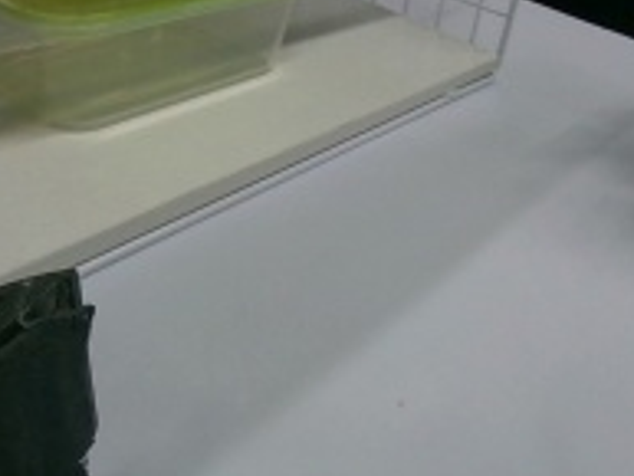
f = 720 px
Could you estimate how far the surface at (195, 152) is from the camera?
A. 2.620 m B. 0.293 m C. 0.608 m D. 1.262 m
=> B
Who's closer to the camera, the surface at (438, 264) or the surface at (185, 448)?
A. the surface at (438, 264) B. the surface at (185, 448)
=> B
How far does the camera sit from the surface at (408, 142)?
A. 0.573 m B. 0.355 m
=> B
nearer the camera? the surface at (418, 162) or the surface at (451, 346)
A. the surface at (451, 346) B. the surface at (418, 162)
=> A
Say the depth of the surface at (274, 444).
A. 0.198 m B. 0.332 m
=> A
